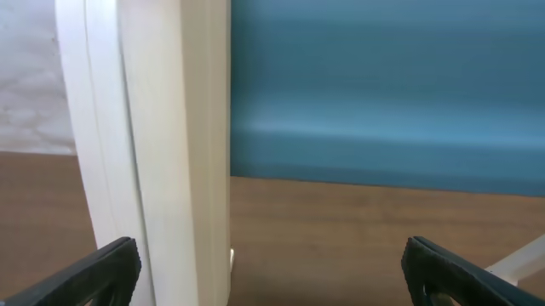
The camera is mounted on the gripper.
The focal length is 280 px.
* **the point at <62, 224> depth estimate:** 14 inches
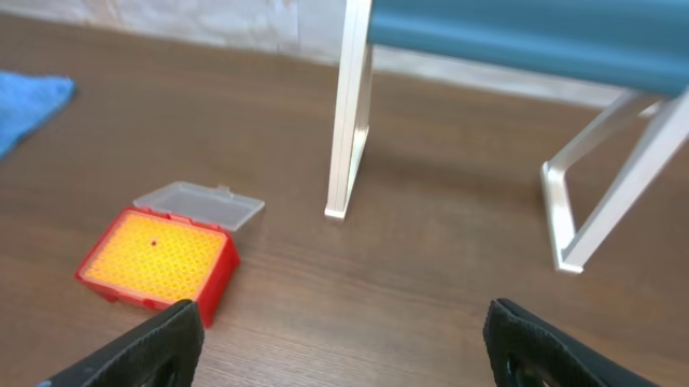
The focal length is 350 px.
* **the tip box at <162, 258> depth estimate:** 14 inches
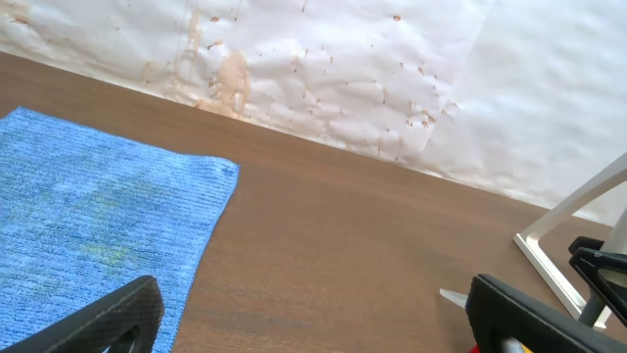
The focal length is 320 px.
* **the point at <193, 126> depth estimate:** 21 inches
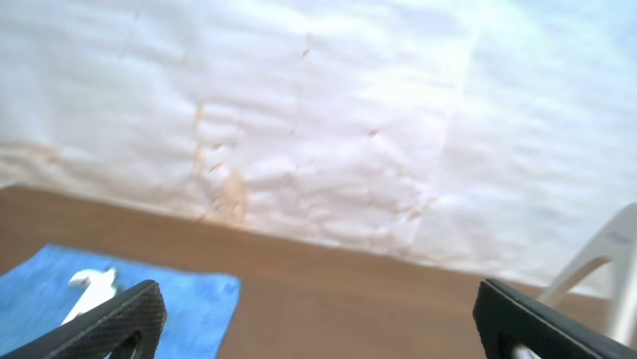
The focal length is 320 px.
* **the stand at <607, 253> depth estimate:** 16 inches
